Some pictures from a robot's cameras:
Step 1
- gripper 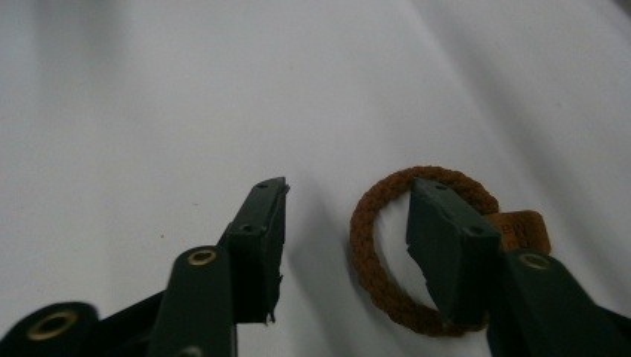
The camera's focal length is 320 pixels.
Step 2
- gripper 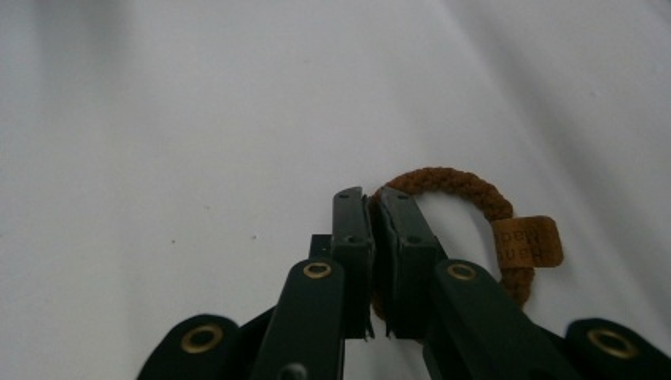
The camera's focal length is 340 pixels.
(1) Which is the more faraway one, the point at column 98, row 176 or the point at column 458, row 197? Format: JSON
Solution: {"estimate": "point at column 98, row 176"}
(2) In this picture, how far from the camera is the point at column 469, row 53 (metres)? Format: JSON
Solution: {"estimate_m": 0.130}
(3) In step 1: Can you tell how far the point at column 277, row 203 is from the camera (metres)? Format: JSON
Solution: {"estimate_m": 0.084}
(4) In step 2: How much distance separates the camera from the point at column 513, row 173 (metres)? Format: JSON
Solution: {"estimate_m": 0.113}
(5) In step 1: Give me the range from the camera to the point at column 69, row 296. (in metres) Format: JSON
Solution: {"estimate_m": 0.119}
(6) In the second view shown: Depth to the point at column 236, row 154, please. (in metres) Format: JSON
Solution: {"estimate_m": 0.132}
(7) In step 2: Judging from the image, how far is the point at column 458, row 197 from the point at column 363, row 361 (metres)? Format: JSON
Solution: {"estimate_m": 0.059}
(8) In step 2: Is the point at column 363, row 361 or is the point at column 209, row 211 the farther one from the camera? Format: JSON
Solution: {"estimate": "point at column 209, row 211"}
